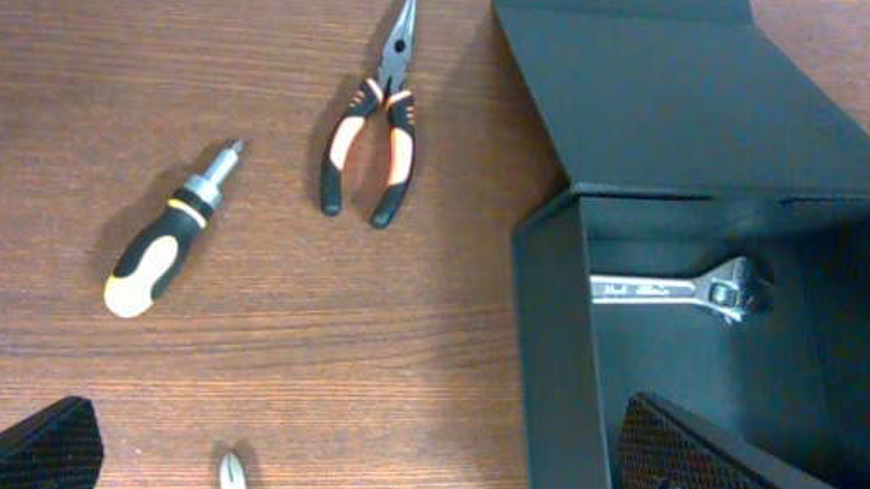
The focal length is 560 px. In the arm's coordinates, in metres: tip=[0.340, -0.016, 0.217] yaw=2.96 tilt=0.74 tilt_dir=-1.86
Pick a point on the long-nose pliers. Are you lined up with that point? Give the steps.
Long-nose pliers: pixel (383, 90)
Going straight down, the gripper lands at: (319, 398)
Error right in the image ≈ 0.034 m
Error up in the image ≈ 0.186 m
Image right, in the arm's axes = (cos(yaw), sin(yaw)) = (cos(2.96), sin(2.96)) = (-0.984, 0.181)
Image up, in the arm's axes = (-sin(yaw), cos(yaw)) = (-0.181, -0.984)
Move = error right * image right + error up * image up = 0.034 * (-0.984, 0.181) + 0.186 * (-0.181, -0.984) = (-0.067, -0.177) m
New position = tip + move = (0.340, -0.016) + (-0.067, -0.177) = (0.273, -0.193) m
Distance to move = sqrt((-0.067)^2 + (-0.177)^2) = 0.189 m
Lined up (within 0.02 m)? 0.189 >= 0.02, so no
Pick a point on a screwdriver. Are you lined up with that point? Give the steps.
Screwdriver: pixel (150, 263)
Going straight down, the gripper lands at: (319, 398)
Error right in the image ≈ -0.092 m
Error up in the image ≈ 0.068 m
Image right, in the arm's axes = (cos(yaw), sin(yaw)) = (cos(2.96), sin(2.96)) = (-0.984, 0.181)
Image up, in the arm's axes = (-sin(yaw), cos(yaw)) = (-0.181, -0.984)
Move = error right * image right + error up * image up = -0.092 * (-0.984, 0.181) + 0.068 * (-0.181, -0.984) = (0.078, -0.084) m
New position = tip + move = (0.340, -0.016) + (0.078, -0.084) = (0.418, -0.100) m
Distance to move = sqrt(0.078^2 + (-0.084)^2) = 0.115 m
Lined up (within 0.02 m)? 0.115 >= 0.02, so no
